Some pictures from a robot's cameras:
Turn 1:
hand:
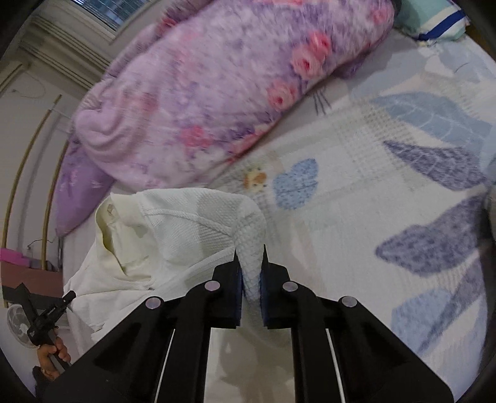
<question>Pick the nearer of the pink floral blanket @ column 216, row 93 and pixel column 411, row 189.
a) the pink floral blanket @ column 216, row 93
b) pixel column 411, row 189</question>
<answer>b</answer>
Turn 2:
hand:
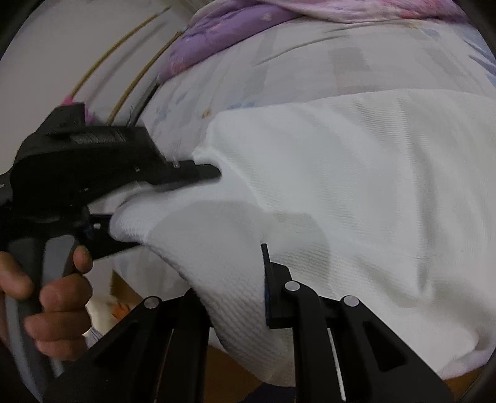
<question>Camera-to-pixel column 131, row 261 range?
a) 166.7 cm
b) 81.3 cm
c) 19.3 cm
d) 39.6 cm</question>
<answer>d</answer>
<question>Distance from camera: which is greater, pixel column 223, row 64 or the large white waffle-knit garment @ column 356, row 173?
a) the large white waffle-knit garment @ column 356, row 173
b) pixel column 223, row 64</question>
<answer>b</answer>
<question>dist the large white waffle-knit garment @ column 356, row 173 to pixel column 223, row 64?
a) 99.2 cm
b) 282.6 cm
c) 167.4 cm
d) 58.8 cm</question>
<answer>d</answer>
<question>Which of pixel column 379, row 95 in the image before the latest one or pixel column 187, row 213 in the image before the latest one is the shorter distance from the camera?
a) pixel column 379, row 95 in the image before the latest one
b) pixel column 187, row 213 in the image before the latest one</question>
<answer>b</answer>
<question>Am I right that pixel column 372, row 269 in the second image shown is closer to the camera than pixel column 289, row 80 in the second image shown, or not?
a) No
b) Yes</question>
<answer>b</answer>
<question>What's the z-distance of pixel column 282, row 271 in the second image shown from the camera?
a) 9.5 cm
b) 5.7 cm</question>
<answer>a</answer>
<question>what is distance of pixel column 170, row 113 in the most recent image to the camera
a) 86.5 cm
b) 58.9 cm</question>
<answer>b</answer>
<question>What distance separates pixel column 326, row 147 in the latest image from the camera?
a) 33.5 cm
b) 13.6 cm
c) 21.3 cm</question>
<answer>c</answer>
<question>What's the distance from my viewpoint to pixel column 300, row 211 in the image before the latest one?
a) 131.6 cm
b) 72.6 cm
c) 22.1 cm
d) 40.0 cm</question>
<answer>c</answer>
